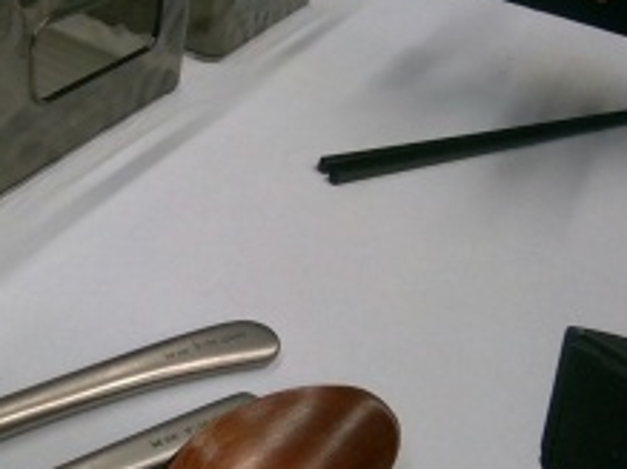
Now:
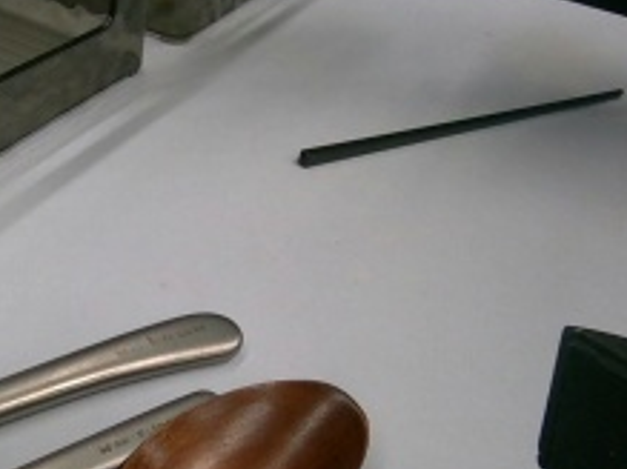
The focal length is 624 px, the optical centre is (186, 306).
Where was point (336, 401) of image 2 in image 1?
[370, 406]
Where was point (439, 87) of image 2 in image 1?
[462, 107]
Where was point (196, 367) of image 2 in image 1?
[237, 370]
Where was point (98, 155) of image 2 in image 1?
[140, 169]
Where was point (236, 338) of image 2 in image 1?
[274, 345]
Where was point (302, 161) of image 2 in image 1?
[332, 179]
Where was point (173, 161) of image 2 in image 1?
[210, 175]
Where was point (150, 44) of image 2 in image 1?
[188, 63]
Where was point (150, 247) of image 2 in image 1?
[190, 257]
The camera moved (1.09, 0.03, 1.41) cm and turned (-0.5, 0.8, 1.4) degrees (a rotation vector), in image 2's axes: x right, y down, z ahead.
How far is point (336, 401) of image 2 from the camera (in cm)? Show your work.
In image 1: (370, 406)
Lens distortion: small
Corrected for the turn = (370, 406) rotated by (0.5, -0.8, -1.4) degrees = (363, 396)
Shift in x = 363 − 336 = 27 px
Pixels from centre = 363 − 186 = 177 px
Depth = (focal length × move right − pixels from centre × move ahead) ÷ shift = (624 × 1.09 − 177 × 1.41) ÷ 27 = (680.16 − 249.57) ÷ 27 = 430.59 ÷ 27 = 15.9 cm
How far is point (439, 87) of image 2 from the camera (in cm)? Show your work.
In image 1: (462, 107)
Lens distortion: small
Corrected for the turn = (462, 107) rotated by (0.5, -0.8, -1.4) degrees = (447, 96)
Shift in y = 96 − 87 = 9 px, too small to triangulate
Estimated depth ≈ 34.6 cm
